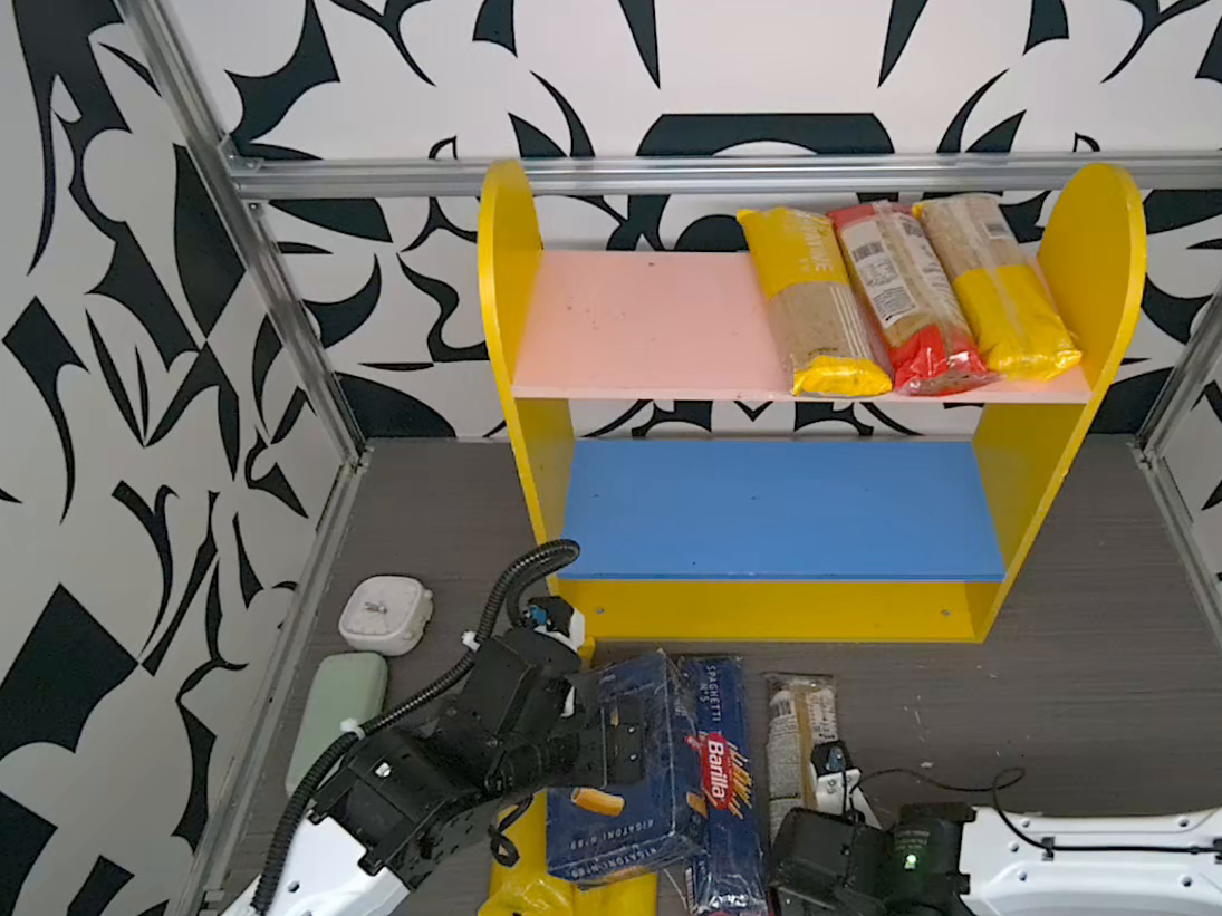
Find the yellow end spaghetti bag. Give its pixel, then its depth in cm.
(1019, 321), 71.9 cm
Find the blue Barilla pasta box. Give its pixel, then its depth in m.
(631, 830), 0.770 m
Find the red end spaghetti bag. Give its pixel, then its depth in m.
(912, 300), 0.729 m
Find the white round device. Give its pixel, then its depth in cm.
(382, 614), 100.1 cm
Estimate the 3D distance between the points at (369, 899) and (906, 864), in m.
0.339
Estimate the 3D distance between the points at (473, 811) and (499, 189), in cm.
45.9
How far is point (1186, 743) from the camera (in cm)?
94.7
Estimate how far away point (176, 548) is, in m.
0.883
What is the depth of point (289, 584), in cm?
111.9
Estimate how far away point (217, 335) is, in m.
0.953
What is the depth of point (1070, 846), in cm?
51.4
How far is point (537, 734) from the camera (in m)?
0.559
